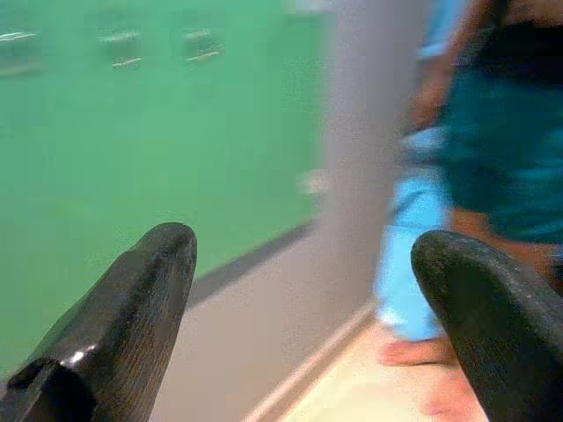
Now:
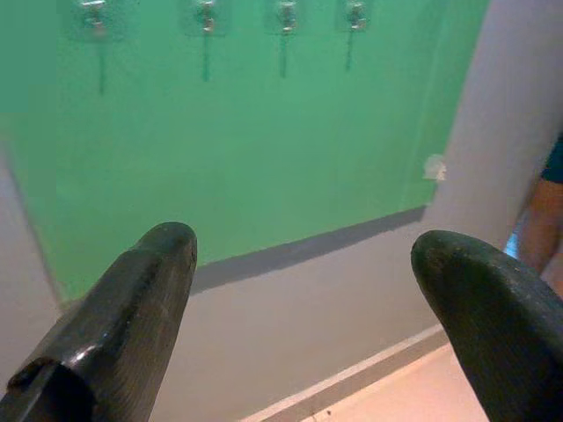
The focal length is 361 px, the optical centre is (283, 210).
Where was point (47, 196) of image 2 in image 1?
out of view
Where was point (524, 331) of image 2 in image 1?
on the gripper
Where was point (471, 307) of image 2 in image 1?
on the gripper
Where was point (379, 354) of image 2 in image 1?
[299, 377]
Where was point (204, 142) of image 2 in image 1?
[27, 211]
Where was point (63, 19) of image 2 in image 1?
out of view
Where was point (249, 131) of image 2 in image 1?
[85, 188]
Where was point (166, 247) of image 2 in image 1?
on the gripper
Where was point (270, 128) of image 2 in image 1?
[111, 181]
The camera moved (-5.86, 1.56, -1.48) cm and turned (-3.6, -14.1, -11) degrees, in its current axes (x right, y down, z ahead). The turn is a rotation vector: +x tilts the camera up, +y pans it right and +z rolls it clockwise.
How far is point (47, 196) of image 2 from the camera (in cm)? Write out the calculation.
In image 1: out of view, so can't triangulate
Depth: about 34.5 cm
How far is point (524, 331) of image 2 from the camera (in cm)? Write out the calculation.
In image 1: it moves with the camera, so can't triangulate
Depth: about 6.2 cm
